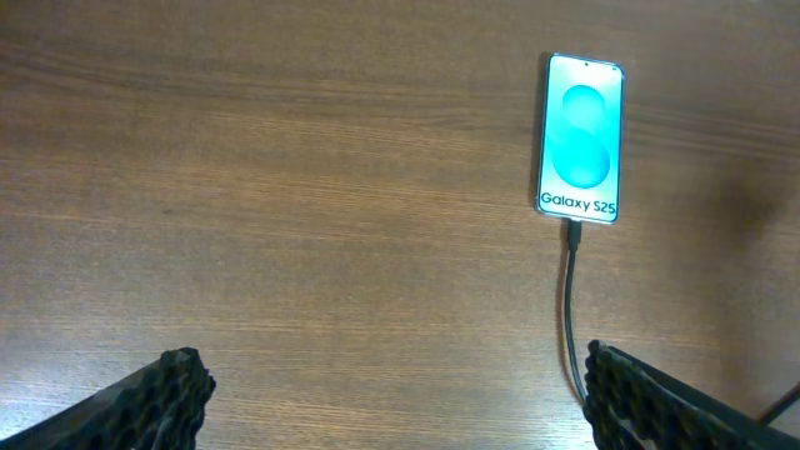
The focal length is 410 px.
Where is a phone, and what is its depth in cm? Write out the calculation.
Position in the image: (581, 136)
Endpoints: (543, 135), (620, 141)
Span in the image = √((620 - 543)² + (141 - 135)²) = 77 px
Physical span ≈ 6.9 cm
Distance from the camera = focal length · physical span / span in the image = 410 · 6.9 / 77 = 36.7 cm
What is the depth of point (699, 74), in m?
0.38
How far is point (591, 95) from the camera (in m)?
0.35
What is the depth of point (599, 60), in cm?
35.9
